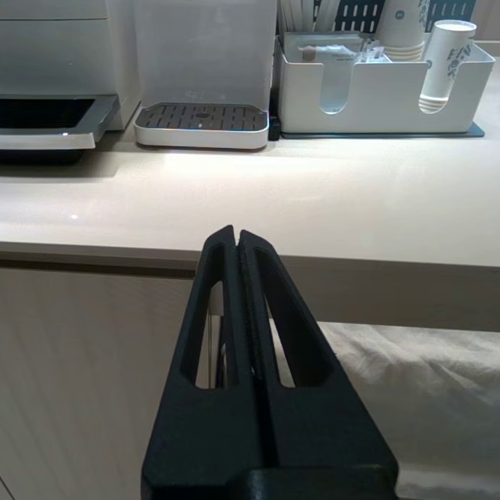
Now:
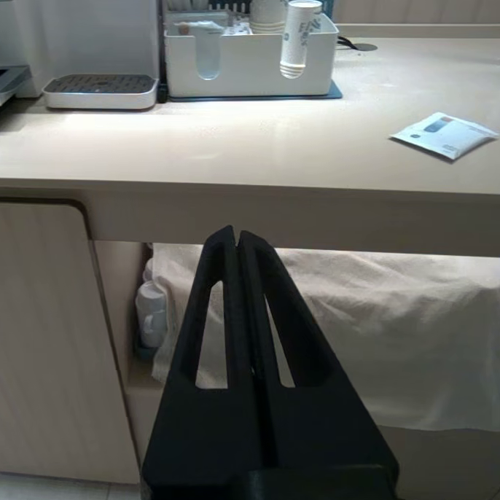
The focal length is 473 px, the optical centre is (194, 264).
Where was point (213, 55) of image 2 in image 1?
[342, 85]
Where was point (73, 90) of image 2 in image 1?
[170, 124]
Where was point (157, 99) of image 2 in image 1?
[269, 136]
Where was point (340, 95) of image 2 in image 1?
[481, 132]
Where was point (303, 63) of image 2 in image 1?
[446, 96]
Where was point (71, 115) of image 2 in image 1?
[168, 155]
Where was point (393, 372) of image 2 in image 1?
out of view
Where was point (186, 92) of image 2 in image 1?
[302, 128]
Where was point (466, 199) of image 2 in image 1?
out of view
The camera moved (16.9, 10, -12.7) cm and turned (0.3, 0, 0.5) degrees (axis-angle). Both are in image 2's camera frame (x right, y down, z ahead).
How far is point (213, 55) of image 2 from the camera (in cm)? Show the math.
In image 1: (342, 85)
Lens distortion: small
Without the rotation = (342, 85) rotated by (-0.3, 0, -0.5) degrees = (340, 87)
Disparity in x = 340 − 213 = 127 px
Pixels from centre = 340 − 194 = 146 px
Depth = (focal length × move right − pixels from centre × move ahead) / disparity = (473 × 16.9 − 146 × (-12.7)) / 127 = (7993.7 − (-1854.2)) / 127 = 9847.9 / 127 = 77.5 cm
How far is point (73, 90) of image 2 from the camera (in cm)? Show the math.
In image 1: (170, 124)
Lens distortion: small
Without the rotation = (170, 124) rotated by (-0.3, 0, -0.5) degrees = (169, 127)
Disparity in x = 169 − 73 = 96 px
Pixels from centre = 169 − 194 = -25 px
Depth = (focal length × move right − pixels from centre × move ahead) / disparity = (473 × 16.9 − (-25) × (-12.7)) / 96 = (7993.7 − 317.5) / 96 = 7676.2 / 96 = 80.0 cm
